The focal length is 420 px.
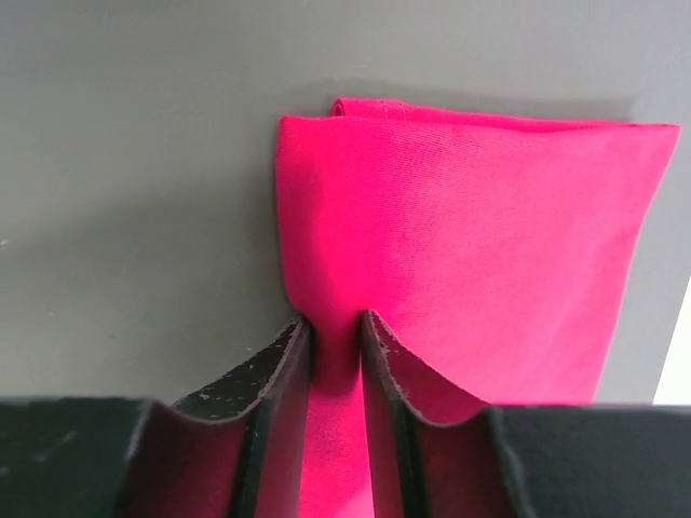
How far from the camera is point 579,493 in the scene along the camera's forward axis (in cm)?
3.0

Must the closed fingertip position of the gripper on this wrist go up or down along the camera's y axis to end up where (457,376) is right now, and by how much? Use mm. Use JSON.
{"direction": "down", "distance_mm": 29}

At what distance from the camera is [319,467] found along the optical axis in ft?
0.496

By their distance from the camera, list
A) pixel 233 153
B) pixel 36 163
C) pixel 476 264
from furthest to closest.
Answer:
1. pixel 476 264
2. pixel 233 153
3. pixel 36 163

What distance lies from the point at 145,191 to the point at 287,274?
0.048 meters

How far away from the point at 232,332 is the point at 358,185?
0.061 m

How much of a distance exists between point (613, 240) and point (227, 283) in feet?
0.655

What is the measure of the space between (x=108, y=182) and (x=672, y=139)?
0.248 metres

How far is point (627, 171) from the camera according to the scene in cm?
19.9

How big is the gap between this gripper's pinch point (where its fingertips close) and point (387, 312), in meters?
0.019

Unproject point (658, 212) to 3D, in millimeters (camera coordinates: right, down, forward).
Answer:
(224, -36, 300)

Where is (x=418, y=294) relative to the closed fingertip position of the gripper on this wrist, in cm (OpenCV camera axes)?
(3.0, -0.9, 0.6)

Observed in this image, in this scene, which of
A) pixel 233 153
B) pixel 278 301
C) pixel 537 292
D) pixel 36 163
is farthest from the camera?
pixel 537 292

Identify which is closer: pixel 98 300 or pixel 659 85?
pixel 98 300

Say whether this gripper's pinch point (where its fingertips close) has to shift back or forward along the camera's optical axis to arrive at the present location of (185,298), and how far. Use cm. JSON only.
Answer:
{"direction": "back", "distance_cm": 2.8}

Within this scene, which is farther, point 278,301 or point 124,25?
point 278,301

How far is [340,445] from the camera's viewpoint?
150 millimetres

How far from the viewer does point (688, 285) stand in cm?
40.5

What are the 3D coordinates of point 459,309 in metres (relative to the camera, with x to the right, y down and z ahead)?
(0.046, 0.019, 0.170)

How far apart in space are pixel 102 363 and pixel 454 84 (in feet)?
0.474

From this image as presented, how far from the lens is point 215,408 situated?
0.069m

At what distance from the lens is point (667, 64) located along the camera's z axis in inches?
9.36

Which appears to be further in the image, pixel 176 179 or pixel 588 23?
pixel 588 23

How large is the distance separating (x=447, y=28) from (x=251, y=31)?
0.233 feet

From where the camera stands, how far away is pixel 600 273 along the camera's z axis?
22.6cm

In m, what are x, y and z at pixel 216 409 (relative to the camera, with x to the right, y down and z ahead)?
(-0.021, 0.024, 0.069)

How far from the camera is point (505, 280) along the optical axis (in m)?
0.180
